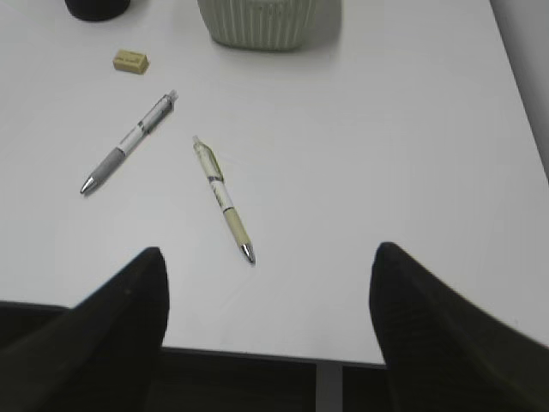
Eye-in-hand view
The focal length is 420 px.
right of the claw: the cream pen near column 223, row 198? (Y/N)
N.
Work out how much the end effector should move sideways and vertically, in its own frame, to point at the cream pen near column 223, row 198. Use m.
0.040 m left / 0.093 m down.
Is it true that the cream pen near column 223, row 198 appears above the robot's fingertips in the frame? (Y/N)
Y.
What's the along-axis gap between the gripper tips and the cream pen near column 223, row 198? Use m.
Approx. 0.249 m.
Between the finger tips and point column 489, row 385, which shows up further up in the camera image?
The finger tips.
